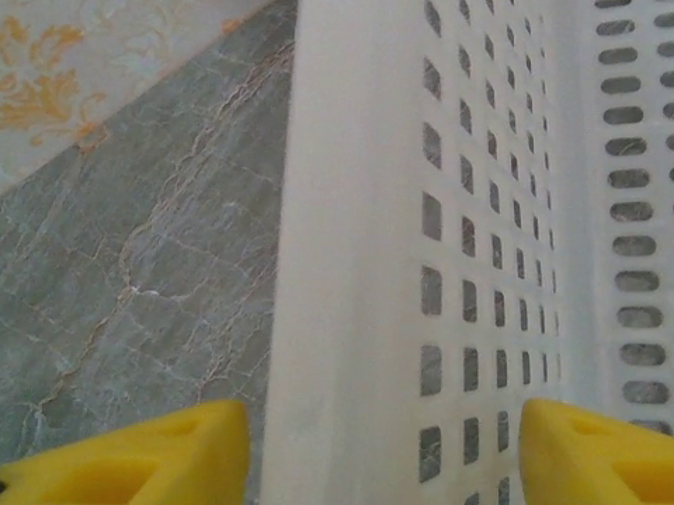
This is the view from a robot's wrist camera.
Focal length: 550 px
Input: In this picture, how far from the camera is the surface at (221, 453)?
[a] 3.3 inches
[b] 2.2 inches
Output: a
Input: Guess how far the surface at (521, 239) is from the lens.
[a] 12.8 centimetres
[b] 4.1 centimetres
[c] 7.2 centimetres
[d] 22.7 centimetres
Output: a
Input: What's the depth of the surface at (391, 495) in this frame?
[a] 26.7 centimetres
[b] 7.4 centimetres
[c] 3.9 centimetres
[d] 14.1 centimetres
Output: b
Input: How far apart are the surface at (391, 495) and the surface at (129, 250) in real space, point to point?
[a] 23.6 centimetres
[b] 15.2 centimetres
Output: b
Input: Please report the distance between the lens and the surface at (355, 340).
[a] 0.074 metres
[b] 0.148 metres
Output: a
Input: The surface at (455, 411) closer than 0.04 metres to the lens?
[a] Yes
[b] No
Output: b
